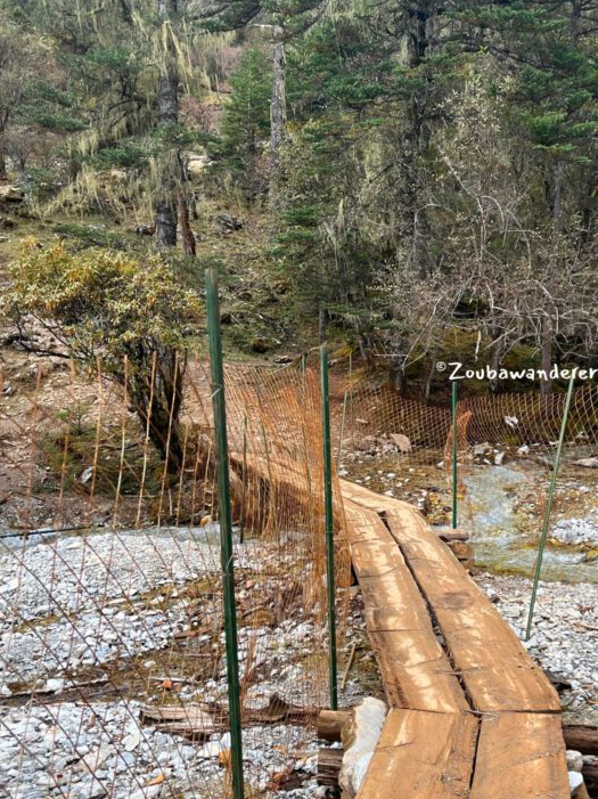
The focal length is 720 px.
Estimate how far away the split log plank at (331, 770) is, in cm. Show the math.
Opposite edges: (331, 747), (325, 785)
True size ≈ 14.4 cm
Apparent size = √((331 - 325)² + (785 - 747)²) = 38 px
Distance from the camera = focal length × true size / apparent size = 720 × 14.4 / 38 = 272.8 cm
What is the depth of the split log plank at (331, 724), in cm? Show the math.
Opposite edges: (316, 719), (351, 719)
True size ≈ 14.6 cm
Apparent size = 351 - 316 = 35 px
Distance from the camera = focal length × true size / apparent size = 720 × 14.6 / 35 = 300.3 cm
